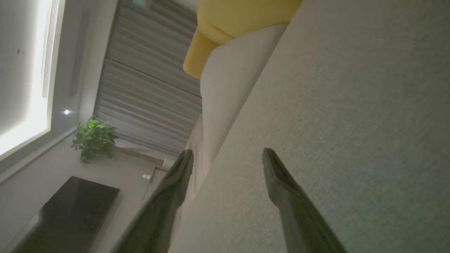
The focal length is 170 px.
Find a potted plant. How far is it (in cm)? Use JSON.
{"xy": [93, 138], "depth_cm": 299.6}
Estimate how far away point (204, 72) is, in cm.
225.3
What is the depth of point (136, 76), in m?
3.442
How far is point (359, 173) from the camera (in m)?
0.130
